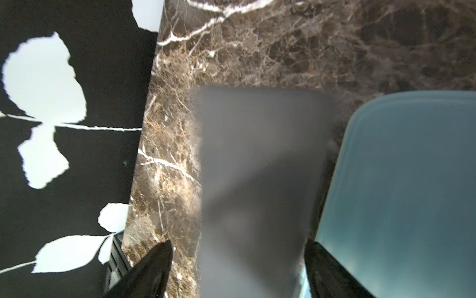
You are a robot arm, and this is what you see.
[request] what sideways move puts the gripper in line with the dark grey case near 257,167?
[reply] Right: 1.9 cm
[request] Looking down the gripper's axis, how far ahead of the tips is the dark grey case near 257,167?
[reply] 6.3 cm
